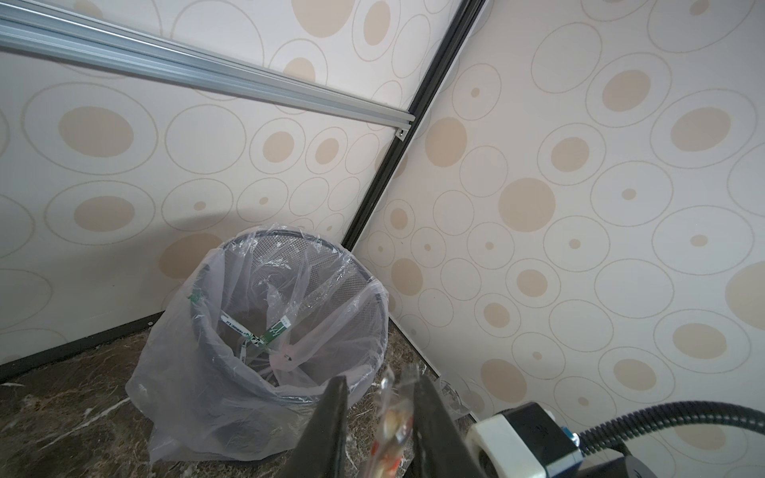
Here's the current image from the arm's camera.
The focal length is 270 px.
- fingertip distance (the packaging at <275, 319>): 372 mm
